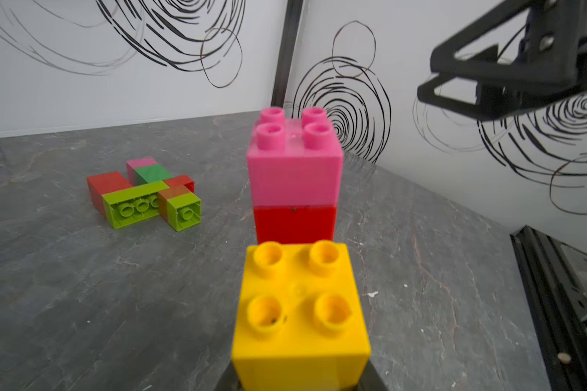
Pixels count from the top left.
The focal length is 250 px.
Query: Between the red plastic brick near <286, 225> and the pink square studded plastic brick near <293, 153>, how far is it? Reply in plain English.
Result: Straight-line distance, the pink square studded plastic brick near <293, 153> to the red plastic brick near <286, 225>: 0.028 metres.
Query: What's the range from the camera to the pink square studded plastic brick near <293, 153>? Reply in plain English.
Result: The z-distance from the camera to the pink square studded plastic brick near <293, 153> is 0.081 metres.
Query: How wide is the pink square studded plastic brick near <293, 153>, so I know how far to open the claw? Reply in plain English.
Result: The span of the pink square studded plastic brick near <293, 153> from edge to edge is 0.031 metres.
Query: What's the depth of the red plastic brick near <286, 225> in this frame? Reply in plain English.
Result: Measured from the camera, the red plastic brick near <286, 225> is 0.097 metres away.
